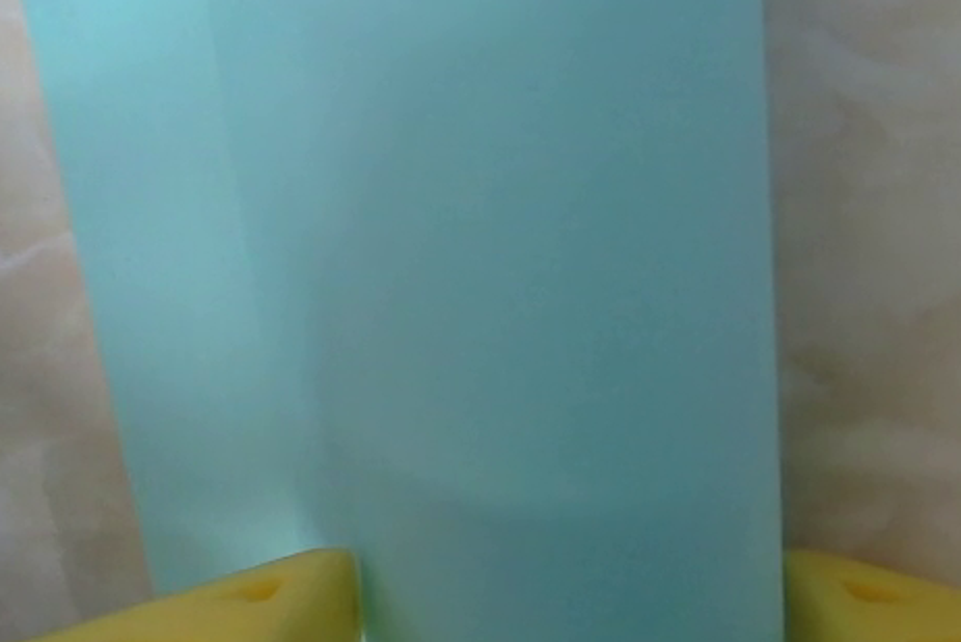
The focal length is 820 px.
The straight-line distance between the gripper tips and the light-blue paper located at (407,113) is 56 millimeters.
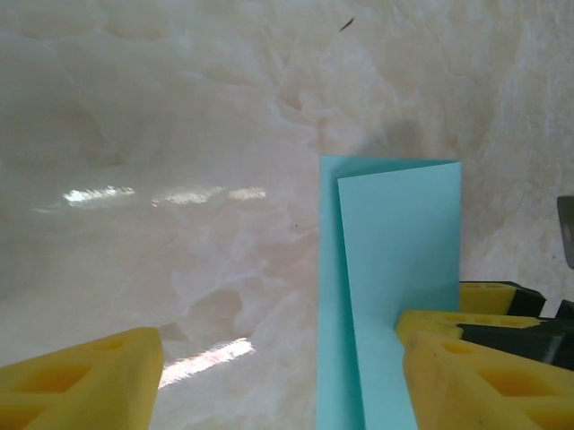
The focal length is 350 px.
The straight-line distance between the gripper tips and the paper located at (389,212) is 115 millimeters.
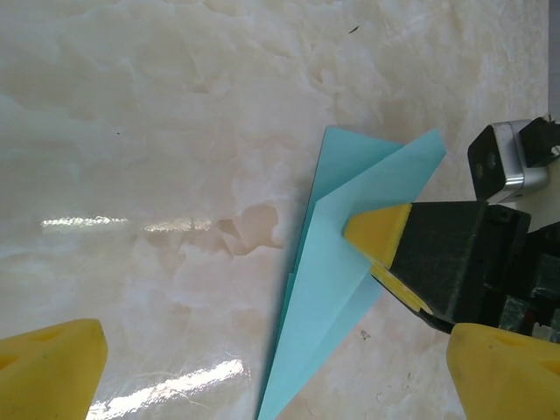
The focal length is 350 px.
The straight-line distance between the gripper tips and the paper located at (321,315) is 116 millimeters.
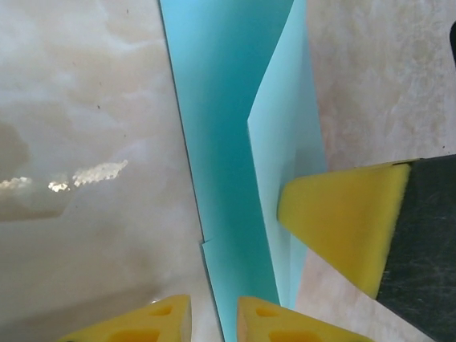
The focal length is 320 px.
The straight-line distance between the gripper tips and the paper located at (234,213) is 32 millimeters.
